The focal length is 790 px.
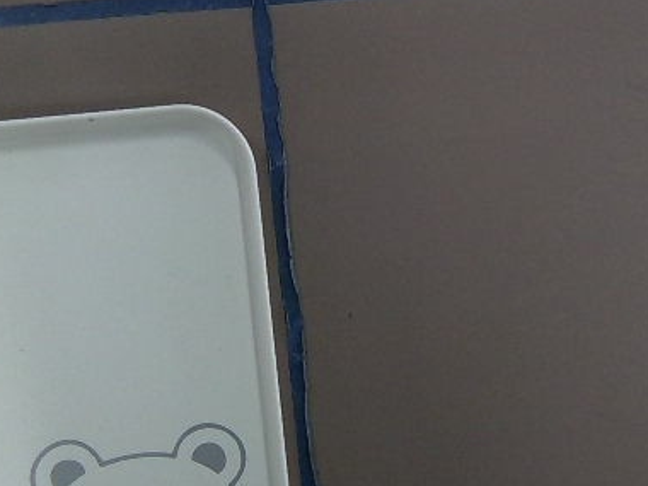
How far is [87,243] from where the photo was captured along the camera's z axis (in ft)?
1.297

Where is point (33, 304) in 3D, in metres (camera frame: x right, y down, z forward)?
(-0.140, 0.030, 0.396)

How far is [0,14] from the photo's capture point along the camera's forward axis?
39.5 centimetres

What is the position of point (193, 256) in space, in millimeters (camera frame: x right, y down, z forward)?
(-64, 7, 396)

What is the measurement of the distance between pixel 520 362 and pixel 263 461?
0.454ft

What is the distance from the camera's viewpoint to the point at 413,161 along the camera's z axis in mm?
398

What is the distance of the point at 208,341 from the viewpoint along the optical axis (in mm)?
397

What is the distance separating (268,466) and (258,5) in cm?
22.8

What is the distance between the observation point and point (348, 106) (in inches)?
15.64

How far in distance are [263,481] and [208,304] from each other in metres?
0.092

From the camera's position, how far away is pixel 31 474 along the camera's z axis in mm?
397

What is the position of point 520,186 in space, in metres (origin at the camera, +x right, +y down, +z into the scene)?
(0.101, -0.029, 0.399)

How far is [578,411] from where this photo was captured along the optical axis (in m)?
0.401

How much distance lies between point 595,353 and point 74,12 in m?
0.311

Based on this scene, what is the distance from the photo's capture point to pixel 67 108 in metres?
0.396

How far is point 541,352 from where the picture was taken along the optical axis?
0.400 metres

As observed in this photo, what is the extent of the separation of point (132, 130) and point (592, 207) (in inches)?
9.20

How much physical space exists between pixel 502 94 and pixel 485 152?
3.1cm
